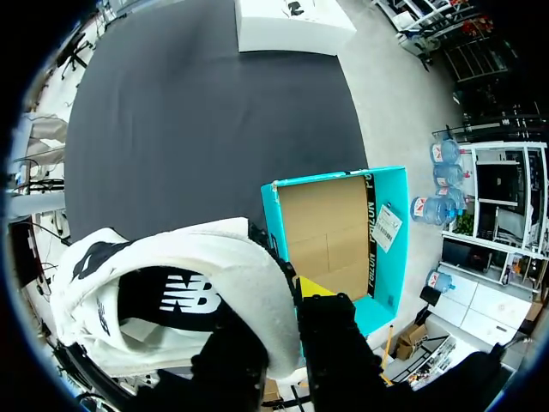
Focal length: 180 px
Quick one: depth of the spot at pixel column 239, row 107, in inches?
14.3
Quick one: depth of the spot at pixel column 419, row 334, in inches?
68.2
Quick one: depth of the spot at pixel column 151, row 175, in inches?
12.8
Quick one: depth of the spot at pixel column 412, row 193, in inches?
61.4
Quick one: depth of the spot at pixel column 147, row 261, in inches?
2.8
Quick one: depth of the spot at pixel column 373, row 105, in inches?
52.4
